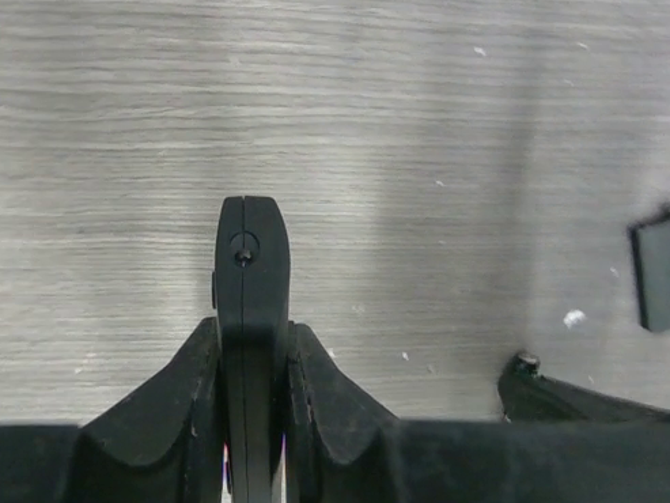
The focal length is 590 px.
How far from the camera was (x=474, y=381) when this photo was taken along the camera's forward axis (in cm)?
28.4

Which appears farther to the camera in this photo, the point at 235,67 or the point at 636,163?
the point at 636,163

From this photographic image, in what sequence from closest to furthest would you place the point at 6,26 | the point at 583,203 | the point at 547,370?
1. the point at 6,26
2. the point at 583,203
3. the point at 547,370

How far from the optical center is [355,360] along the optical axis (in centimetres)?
26.4

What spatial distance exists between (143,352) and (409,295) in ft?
0.38

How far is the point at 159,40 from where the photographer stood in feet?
0.68

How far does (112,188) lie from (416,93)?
124 millimetres

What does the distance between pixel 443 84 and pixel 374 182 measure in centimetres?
4.6

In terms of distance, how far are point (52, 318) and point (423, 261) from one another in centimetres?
15.6

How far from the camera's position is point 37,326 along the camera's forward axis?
0.22 m

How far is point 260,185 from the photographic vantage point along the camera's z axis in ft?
0.76

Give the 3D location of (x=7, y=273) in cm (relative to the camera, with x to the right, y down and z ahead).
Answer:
(-12.7, 0.9, 21.3)

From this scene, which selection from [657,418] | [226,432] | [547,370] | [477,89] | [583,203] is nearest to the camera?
[226,432]

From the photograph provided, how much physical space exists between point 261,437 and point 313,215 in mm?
134

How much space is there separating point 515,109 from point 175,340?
0.554ft

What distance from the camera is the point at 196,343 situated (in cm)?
12.2

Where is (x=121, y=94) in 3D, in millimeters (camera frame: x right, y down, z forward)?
(-78, -57, 207)

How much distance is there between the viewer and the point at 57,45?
19.7cm

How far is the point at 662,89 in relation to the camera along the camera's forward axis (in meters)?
0.27

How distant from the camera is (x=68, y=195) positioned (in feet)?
0.69

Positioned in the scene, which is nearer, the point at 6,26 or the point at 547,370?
the point at 6,26

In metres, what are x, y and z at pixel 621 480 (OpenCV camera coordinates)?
(0.016, 0.013, 0.034)
